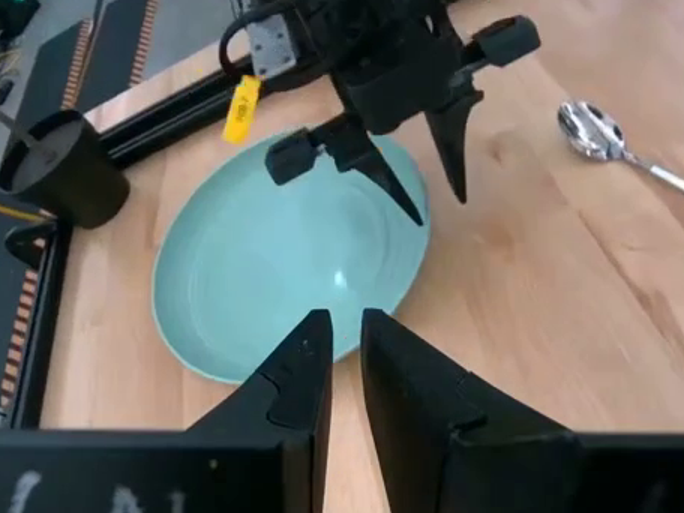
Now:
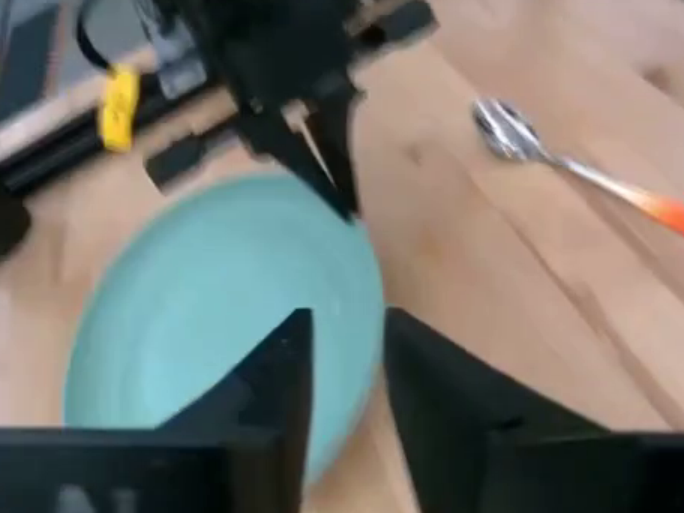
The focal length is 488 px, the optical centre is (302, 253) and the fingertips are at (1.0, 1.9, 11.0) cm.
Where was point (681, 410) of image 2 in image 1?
out of view
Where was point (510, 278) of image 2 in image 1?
[580, 274]
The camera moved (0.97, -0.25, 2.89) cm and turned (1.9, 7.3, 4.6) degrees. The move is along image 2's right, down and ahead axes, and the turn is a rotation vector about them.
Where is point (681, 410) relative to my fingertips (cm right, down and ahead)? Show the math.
Match in image 1: out of view, so can't triangulate
Estimated depth: about 23.8 cm
Right of the camera: about 18.8 cm
Down from the camera: about 7.8 cm
Offset = (right, down, depth) - fingertips = (18.8, 7.8, 23.8) - (1.0, 1.9, 11.0) = (17.8, 5.9, 12.8) cm
Would the fingertips close on that exact spot? no
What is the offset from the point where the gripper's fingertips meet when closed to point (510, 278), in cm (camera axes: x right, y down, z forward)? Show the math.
Match in image 1: (580, 274)
Lens distortion: small
Without the rotation = (580, 274) rotated by (-1.9, -7.3, -4.6) degrees = (504, 270)
Shift in y = 270 - 278 = -8 px, too small to triangulate
Estimated depth: about 30.5 cm
Right of the camera = (x - centre x) * depth / focal length = (510 - 302) * 30.5 / 488 = 13.0 cm
Down from the camera = (y - centre y) * depth / focal length = (278 - 253) * 30.5 / 488 = 1.6 cm
Offset = (right, down, depth) - fingertips = (13.0, 1.6, 30.5) - (1.0, 1.9, 11.0) = (12.0, -0.3, 19.5) cm
Would the fingertips close on that exact spot? no
